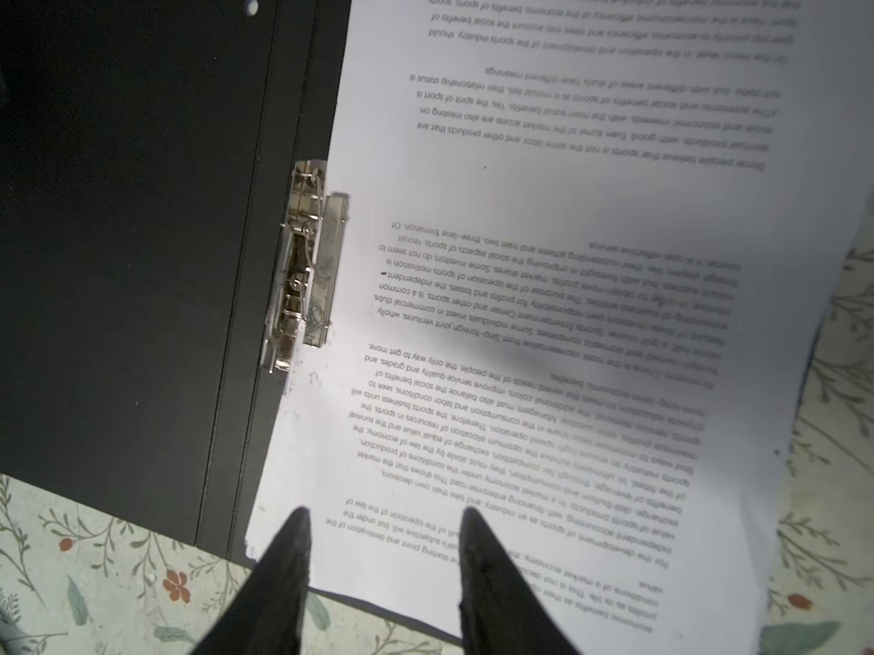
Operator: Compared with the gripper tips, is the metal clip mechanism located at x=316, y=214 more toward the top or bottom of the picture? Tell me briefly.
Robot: The metal clip mechanism located at x=316, y=214 is closer to the top edge than the gripper tips.
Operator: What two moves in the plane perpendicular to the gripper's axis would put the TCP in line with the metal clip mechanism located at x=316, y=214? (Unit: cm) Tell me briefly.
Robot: About 3.3 centimetres to the left and 4.9 centimetres up.
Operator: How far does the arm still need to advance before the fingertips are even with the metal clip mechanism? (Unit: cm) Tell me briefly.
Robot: It's 12.3 centimetres.
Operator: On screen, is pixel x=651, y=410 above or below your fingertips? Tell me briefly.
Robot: In the frame, pixel x=651, y=410 is above the fingertips.
